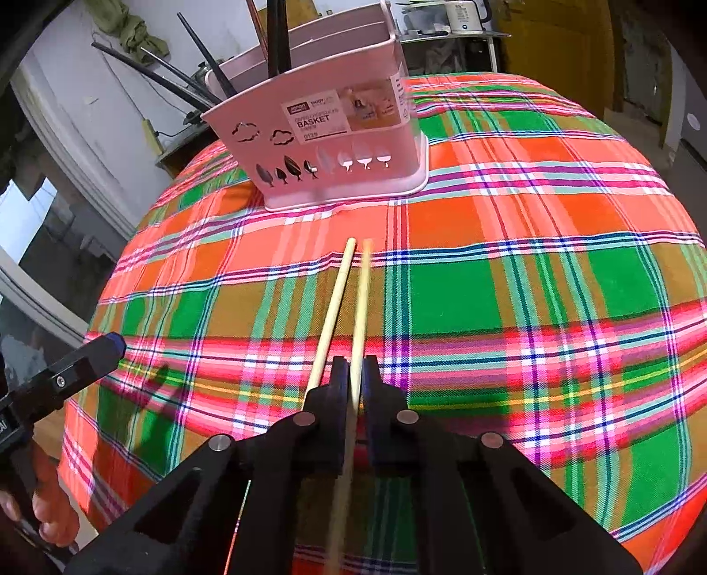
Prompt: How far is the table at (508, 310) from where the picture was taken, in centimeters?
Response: Roughly 11.6 cm from the viewpoint.

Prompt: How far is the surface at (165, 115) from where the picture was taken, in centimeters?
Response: Roughly 104.8 cm from the viewpoint.

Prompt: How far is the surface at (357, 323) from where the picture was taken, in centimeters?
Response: Roughly 13.4 cm from the viewpoint.

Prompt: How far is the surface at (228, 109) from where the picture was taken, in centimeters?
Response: Roughly 14.0 cm from the viewpoint.

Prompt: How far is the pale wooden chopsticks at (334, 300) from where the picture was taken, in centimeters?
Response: Roughly 14.8 cm from the viewpoint.

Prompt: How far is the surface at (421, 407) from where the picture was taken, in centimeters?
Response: Roughly 10.9 cm from the viewpoint.

